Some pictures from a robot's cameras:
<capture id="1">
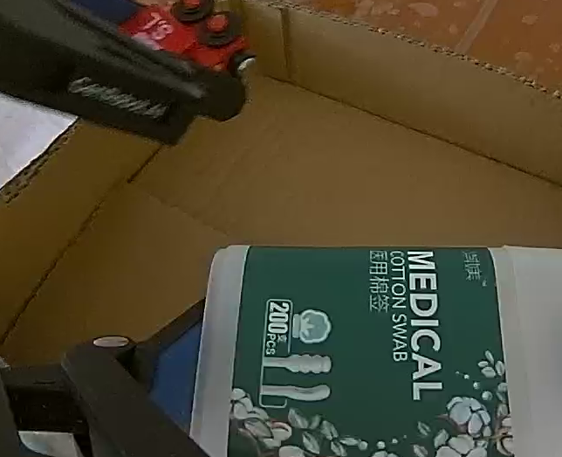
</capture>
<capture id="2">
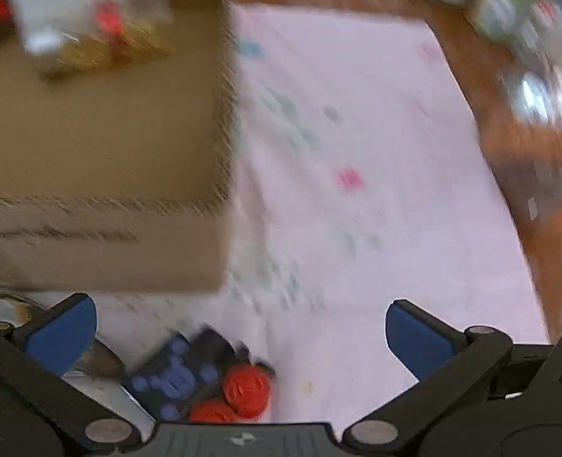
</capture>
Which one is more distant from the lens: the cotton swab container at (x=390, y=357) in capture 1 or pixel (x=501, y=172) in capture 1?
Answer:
Pixel (x=501, y=172) in capture 1 lies farther out.
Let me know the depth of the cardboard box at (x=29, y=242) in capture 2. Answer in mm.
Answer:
Maybe 158 mm.
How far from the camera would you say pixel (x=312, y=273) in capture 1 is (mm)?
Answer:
Roughly 124 mm from the viewpoint.
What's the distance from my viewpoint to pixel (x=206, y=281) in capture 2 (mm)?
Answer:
Maybe 197 mm.
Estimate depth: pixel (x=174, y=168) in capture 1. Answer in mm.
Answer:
I'd estimate 365 mm.
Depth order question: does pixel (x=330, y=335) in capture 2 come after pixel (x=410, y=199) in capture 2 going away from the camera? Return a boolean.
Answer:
false
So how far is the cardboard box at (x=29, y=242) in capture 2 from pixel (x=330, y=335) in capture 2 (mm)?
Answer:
Around 145 mm, point to point.
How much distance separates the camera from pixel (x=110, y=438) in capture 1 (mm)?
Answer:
About 73 mm from the camera.
